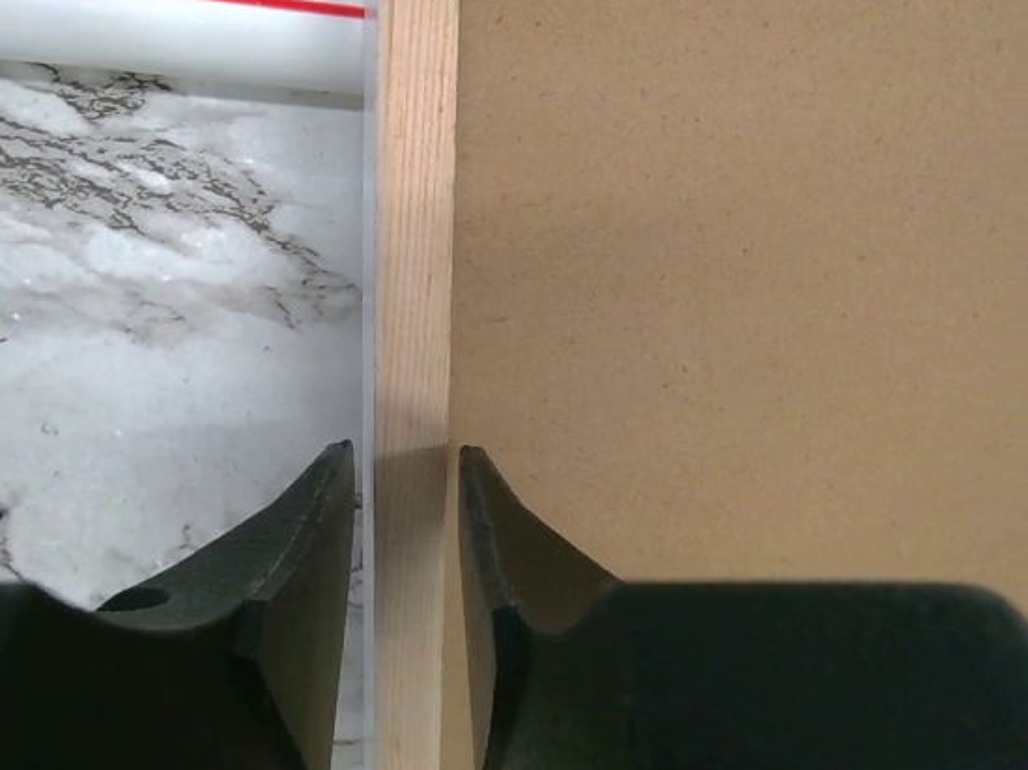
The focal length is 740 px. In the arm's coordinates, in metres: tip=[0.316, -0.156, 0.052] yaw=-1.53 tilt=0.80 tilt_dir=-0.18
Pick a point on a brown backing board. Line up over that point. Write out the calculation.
Brown backing board: at (742, 275)
Where the gripper would land: (406, 462)
Error right in the picture: about 0.082 m
Error up in the picture: about 0.039 m
Picture right, in the arm's axes = (cos(yaw), sin(yaw)) = (cos(-1.53), sin(-1.53)) = (0.041, -0.999)
Picture up, in the arm's axes = (-sin(yaw), cos(yaw)) = (0.999, 0.041)
Move = error right * picture right + error up * picture up = 0.082 * (0.041, -0.999) + 0.039 * (0.999, 0.041) = (0.042, -0.080) m
New position = tip + move = (0.316, -0.156) + (0.042, -0.080) = (0.358, -0.236) m
Length of the move = sqrt(0.042^2 + (-0.080)^2) = 0.090 m
Already lined up (within 0.02 m)? 0.090 >= 0.02, so no
